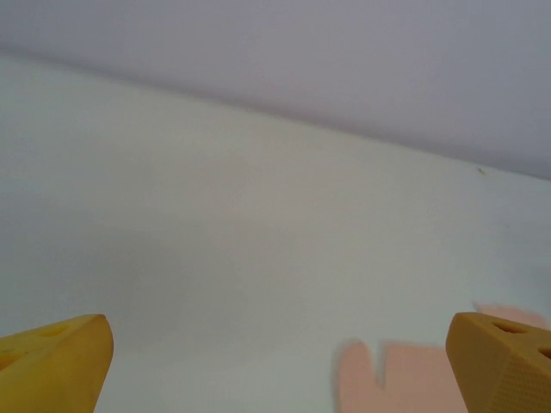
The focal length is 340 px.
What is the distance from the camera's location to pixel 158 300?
0.835 ft

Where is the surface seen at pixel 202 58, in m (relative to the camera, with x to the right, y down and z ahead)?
(-0.083, -0.175, 0.398)

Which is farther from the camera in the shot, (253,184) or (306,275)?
(253,184)

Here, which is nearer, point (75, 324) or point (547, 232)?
point (75, 324)

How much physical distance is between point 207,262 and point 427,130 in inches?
15.29

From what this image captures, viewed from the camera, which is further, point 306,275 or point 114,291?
point 306,275

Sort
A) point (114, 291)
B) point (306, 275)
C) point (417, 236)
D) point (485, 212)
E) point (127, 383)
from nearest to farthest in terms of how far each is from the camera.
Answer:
1. point (127, 383)
2. point (114, 291)
3. point (306, 275)
4. point (417, 236)
5. point (485, 212)

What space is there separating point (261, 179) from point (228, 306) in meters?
0.15

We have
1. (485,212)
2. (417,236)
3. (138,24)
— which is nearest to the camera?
(138,24)

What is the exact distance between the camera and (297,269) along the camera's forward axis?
0.32m

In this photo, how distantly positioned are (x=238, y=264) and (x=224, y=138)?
0.546 feet

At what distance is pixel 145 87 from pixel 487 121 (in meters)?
0.48

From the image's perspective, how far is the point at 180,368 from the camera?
0.764 feet

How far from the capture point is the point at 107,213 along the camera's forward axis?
0.931 ft

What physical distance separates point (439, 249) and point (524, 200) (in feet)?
0.88

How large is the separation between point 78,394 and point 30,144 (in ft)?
0.97

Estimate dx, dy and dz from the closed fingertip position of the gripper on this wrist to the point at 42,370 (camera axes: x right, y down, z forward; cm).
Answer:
(-4.9, -0.1, -2.5)

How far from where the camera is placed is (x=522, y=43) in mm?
397

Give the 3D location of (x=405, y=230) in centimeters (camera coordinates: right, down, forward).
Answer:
(16.2, 2.9, 41.0)

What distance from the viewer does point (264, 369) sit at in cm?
25.4

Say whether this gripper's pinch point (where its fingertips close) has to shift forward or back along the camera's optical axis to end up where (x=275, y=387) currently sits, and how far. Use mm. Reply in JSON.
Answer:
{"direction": "forward", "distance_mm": 155}

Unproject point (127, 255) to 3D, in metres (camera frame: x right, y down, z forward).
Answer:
(-0.115, 0.039, 0.267)

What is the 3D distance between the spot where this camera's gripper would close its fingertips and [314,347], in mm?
206

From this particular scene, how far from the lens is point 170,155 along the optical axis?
13.88 inches

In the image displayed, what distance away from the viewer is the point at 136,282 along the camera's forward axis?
256mm

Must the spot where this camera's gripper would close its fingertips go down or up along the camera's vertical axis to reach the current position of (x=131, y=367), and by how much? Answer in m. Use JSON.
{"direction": "down", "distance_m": 0.072}

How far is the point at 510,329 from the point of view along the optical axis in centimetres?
7.8
